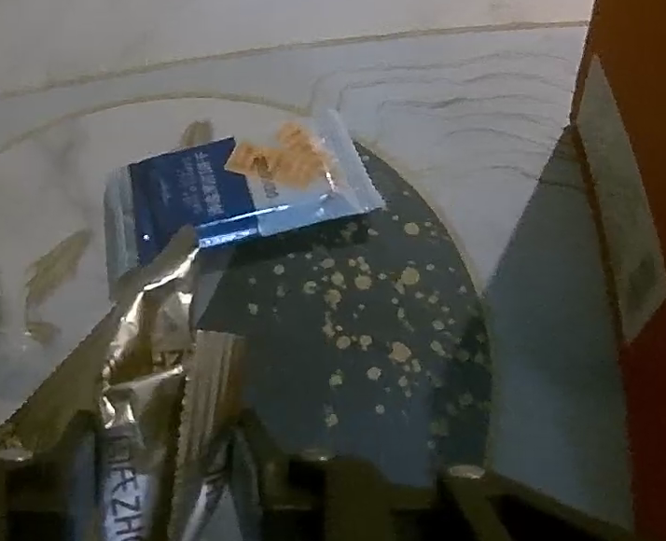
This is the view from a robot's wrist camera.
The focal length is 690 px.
Q: Give me the depth of the surface at <313, 10>.
A) 0.172 m B) 0.091 m C) 0.325 m
A: C)
Q: Is the distance from the camera to the surface at <37, 200> smaller than the distance from the camera to the surface at <263, 42>?
A) No B) Yes
A: B)
Q: Give the 3D distance separating the surface at <516, 111> and the surface at <257, 41>.
A) 0.243 m B) 0.123 m
A: B)
Q: i need the depth for the surface at <525, 119>
A) 0.284 m B) 0.202 m C) 0.400 m D) 0.563 m
A: A)
Q: Which is the more distant of the surface at <578, 522> and the surface at <257, 41>?
A) the surface at <578, 522> B) the surface at <257, 41>
A: B)
